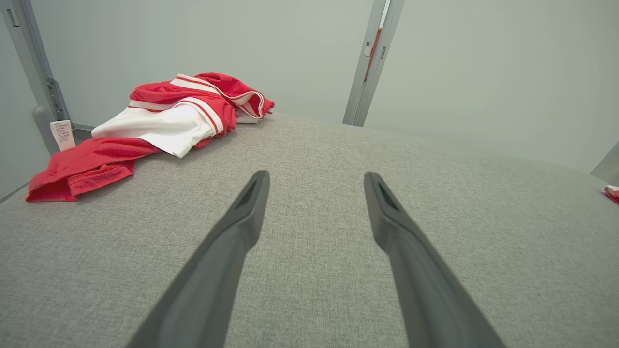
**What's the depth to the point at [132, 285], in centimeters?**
Around 17.0 cm.

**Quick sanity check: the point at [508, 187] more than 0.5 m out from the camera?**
No.

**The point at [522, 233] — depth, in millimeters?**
Around 278 mm.

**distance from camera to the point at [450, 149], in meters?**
Around 0.466 m.

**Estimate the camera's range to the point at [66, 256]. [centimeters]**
Around 17.7 cm.

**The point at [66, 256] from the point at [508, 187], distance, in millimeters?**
Around 543 mm.

